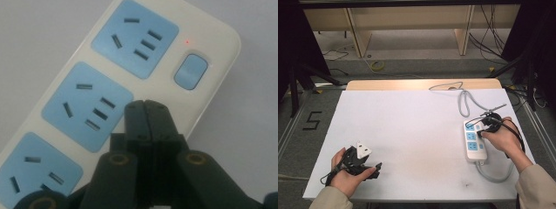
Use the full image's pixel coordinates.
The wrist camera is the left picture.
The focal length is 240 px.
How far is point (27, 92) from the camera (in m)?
0.149
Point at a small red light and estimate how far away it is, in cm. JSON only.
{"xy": [187, 42], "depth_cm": 11.9}
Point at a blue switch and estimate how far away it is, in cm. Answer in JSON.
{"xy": [190, 70], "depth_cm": 11.6}
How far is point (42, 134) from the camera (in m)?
0.113
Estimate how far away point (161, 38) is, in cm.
12.0
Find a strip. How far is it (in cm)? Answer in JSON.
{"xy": [71, 109], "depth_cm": 11.5}
